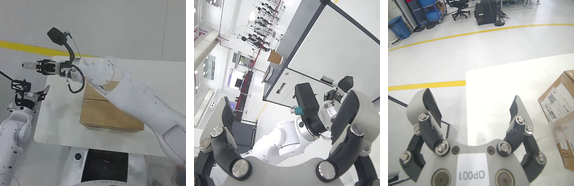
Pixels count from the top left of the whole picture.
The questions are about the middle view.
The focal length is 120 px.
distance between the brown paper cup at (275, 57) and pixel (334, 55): 33.1 cm.
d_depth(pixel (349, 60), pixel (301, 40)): 10.5 cm.
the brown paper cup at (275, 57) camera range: 67.7 cm.
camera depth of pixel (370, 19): 120.5 cm.
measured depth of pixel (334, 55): 61.9 cm.
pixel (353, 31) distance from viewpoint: 52.4 cm.
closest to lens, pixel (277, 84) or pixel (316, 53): Pixel (316, 53).
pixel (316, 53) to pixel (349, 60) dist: 19.9 cm.
